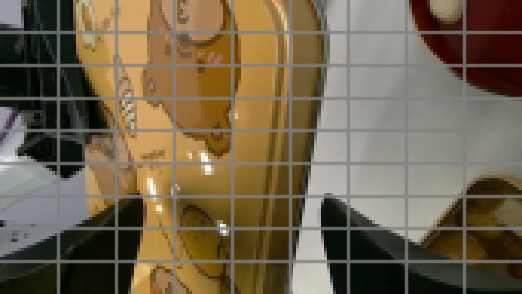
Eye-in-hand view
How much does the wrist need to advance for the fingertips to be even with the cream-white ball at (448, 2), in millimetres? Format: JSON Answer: {"estimate_mm": 229}
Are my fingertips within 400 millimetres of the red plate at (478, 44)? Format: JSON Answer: {"estimate": true}
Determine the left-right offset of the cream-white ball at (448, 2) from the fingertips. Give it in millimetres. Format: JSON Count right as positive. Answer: {"right_mm": 189}
